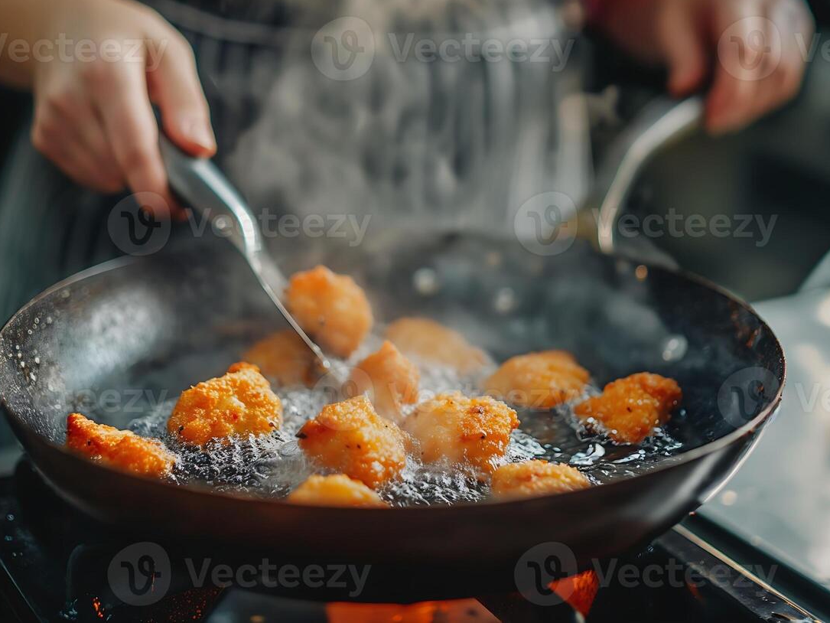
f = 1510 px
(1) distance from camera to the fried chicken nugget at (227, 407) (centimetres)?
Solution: The fried chicken nugget at (227, 407) sits about 56.1 centimetres away.
